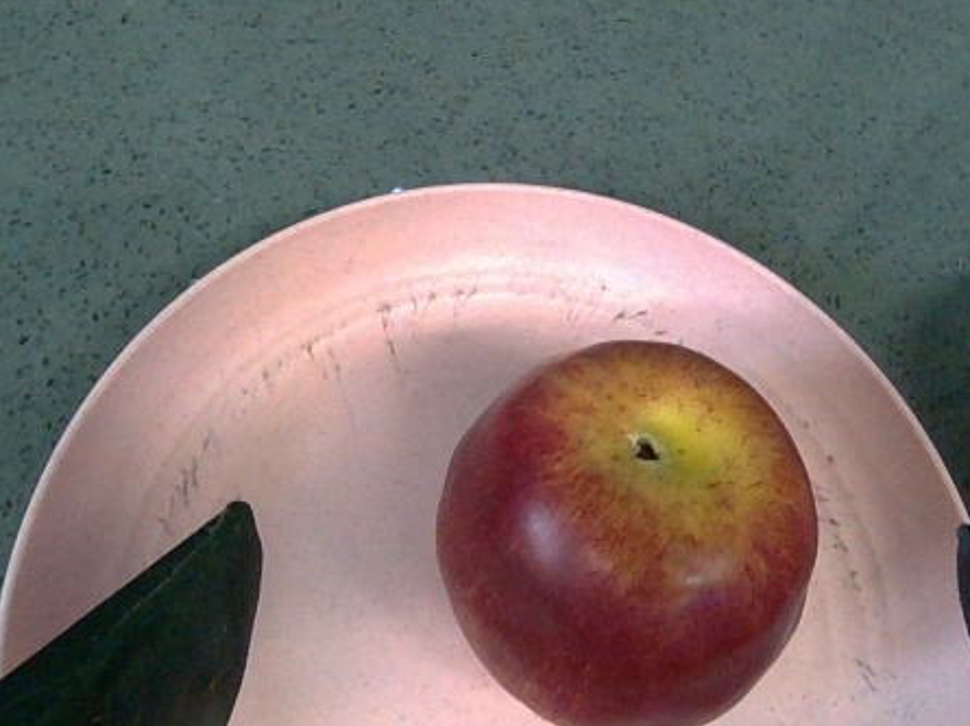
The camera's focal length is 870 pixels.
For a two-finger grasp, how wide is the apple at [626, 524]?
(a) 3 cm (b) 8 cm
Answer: b
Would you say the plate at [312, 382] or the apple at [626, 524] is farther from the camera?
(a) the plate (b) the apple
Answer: a
